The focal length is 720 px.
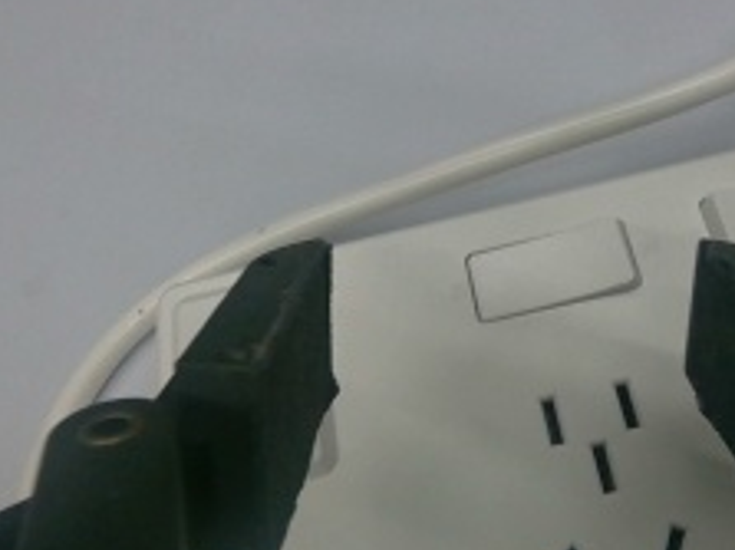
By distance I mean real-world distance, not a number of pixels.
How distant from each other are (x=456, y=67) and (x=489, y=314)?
82 millimetres

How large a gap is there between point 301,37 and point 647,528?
0.500 ft

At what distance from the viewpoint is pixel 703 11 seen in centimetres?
16.9

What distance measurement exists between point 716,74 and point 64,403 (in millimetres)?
155

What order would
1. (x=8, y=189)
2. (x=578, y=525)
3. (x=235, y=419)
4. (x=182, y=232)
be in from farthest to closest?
1. (x=8, y=189)
2. (x=182, y=232)
3. (x=578, y=525)
4. (x=235, y=419)

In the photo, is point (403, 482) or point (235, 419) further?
point (403, 482)

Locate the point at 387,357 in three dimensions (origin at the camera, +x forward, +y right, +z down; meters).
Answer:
(0.129, 0.004, 0.015)

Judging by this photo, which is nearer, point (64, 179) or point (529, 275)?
point (529, 275)

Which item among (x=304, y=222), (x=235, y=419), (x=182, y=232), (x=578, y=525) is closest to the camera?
(x=235, y=419)

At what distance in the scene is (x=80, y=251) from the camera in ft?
0.620

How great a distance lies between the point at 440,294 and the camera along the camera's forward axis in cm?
13.1

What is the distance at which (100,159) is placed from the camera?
0.656 feet

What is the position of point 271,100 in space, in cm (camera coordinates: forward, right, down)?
(19.3, -2.5, -4.7)

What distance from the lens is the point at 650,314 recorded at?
0.393 ft

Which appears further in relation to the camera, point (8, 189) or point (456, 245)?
point (8, 189)

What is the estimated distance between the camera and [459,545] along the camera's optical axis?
11.4 centimetres

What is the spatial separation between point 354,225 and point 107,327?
0.065 metres

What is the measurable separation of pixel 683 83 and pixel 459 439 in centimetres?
8.3

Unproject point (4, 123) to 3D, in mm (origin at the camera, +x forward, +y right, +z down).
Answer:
(215, -103, -44)

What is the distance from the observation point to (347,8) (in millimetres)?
200

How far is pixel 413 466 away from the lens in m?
0.121

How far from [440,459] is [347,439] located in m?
0.017

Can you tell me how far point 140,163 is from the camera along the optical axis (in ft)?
0.643
